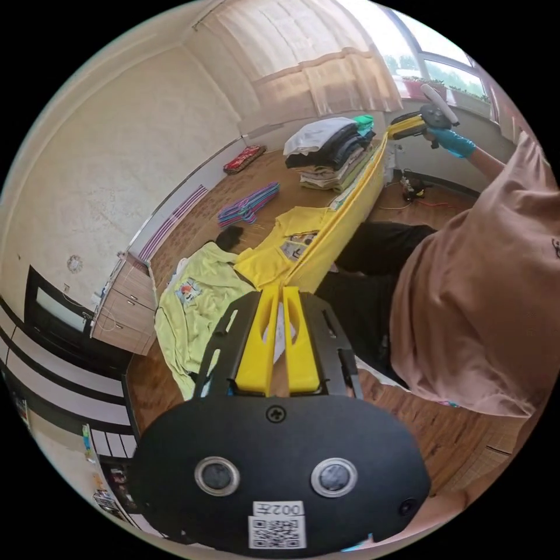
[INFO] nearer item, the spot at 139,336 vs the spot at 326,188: The spot at 326,188.
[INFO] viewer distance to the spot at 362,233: 50.6 centimeters.
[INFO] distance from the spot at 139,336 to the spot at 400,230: 281.6 centimeters.
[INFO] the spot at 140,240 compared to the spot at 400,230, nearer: The spot at 400,230.
